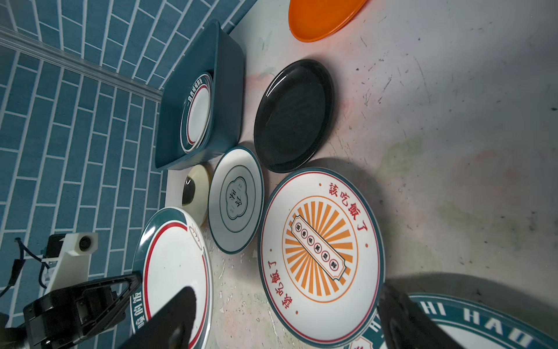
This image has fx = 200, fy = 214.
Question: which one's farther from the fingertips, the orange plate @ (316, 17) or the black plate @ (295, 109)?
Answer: orange plate

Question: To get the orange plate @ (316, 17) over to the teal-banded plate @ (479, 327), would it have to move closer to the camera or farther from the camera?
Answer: closer

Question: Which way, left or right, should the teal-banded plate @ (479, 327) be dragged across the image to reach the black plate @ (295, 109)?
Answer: left

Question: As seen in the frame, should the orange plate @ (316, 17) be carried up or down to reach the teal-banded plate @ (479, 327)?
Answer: down

